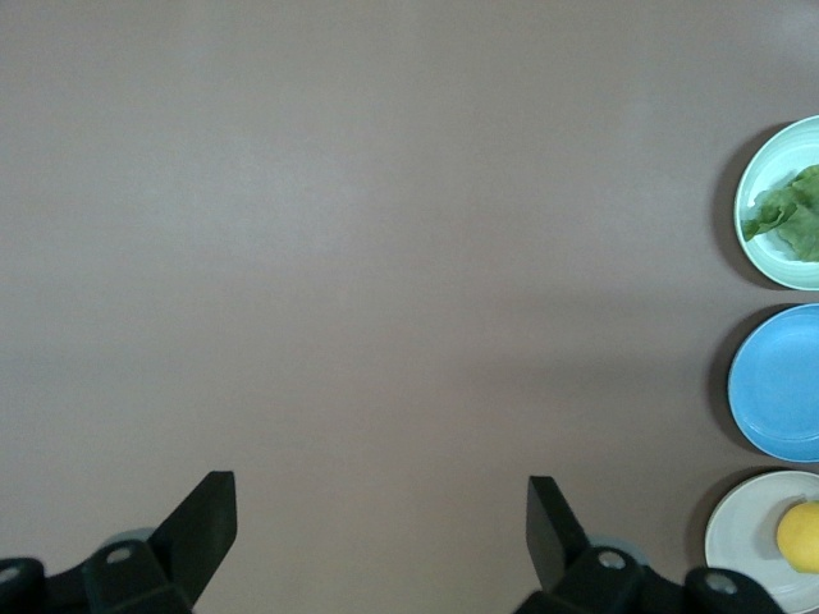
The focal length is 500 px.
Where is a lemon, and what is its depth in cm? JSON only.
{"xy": [799, 535], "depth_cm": 59.6}
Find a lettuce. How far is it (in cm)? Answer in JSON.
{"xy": [794, 219], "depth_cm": 56.1}
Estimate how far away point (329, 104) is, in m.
0.579
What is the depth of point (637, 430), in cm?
62.2
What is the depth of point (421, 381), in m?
0.618
